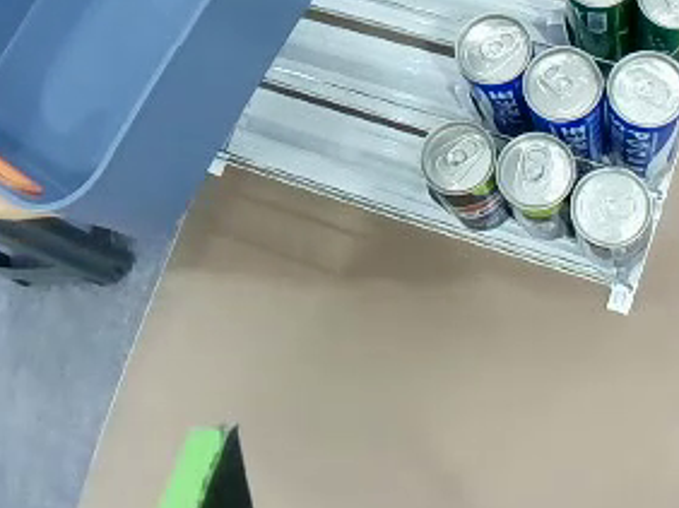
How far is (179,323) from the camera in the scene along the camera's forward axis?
2.422 ft

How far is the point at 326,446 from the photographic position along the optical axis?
26.81 inches

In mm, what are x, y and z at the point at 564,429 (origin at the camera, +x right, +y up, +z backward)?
(165, -134, -628)

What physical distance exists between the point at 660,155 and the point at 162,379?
44.6cm

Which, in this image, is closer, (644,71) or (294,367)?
(644,71)

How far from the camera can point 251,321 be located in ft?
2.353

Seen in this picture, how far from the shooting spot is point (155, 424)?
0.730 meters

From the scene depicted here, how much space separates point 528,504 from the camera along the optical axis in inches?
24.67

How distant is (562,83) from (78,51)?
32.0 centimetres

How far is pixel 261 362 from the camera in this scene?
71.0cm

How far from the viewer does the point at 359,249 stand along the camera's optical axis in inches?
27.51

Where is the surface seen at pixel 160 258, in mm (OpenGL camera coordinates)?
(-370, -14, -1762)

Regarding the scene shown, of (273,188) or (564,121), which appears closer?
(564,121)

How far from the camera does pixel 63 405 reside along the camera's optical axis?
178.2 centimetres

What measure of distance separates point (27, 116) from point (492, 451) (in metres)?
0.412

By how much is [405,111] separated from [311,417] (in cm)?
25.9
